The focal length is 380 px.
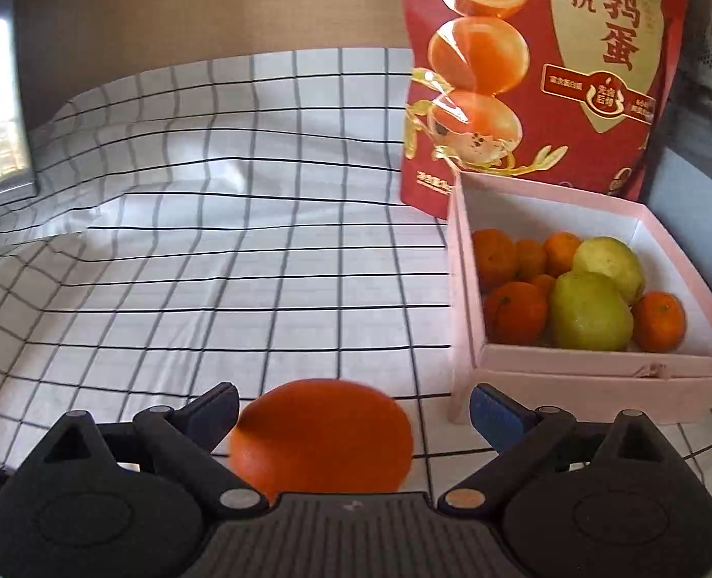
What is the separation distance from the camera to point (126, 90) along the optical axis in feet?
1.141

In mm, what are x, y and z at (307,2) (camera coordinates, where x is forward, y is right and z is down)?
(309, -49, -294)

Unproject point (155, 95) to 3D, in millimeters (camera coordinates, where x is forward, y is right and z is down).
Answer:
(359, -233, -227)

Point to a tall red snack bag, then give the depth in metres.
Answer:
(529, 70), 0.254 metres

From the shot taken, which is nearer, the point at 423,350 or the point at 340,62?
the point at 423,350

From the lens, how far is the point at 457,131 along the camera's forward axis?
311 mm

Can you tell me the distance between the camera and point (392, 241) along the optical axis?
0.347 metres

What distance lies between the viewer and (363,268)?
31.7cm

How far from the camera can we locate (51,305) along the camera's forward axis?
0.923ft

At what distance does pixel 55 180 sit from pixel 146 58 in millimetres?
189

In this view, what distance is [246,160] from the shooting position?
35.1 cm

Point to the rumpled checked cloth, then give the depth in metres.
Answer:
[245,259], 0.328 metres

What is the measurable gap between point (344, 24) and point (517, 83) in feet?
0.614

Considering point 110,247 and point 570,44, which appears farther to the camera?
point 110,247

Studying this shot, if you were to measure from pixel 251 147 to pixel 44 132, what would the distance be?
11.84 inches

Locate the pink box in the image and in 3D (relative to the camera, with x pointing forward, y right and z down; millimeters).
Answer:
(604,377), at (163, 129, 45)

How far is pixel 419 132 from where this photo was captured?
342 mm

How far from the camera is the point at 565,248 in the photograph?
0.928 feet

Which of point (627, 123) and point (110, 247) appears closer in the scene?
point (627, 123)

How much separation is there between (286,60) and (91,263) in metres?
0.297
